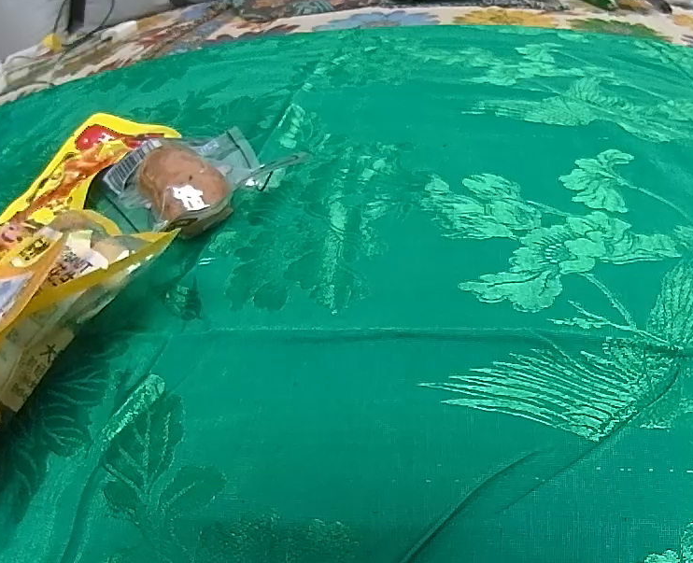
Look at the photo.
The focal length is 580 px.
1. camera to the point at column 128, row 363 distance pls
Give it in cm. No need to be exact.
17cm
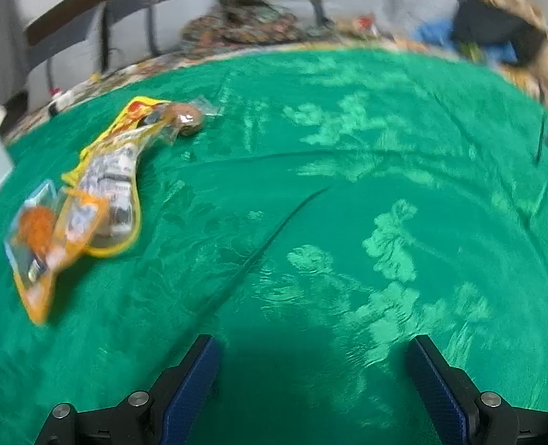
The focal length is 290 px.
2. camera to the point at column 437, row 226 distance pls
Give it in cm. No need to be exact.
14cm
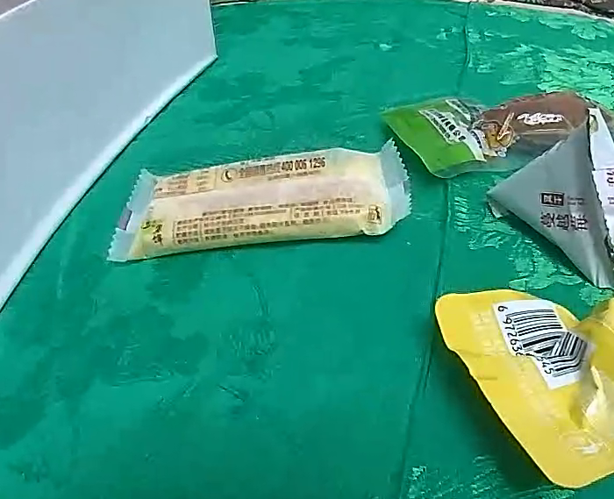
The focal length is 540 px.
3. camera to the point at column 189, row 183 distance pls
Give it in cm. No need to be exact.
20cm
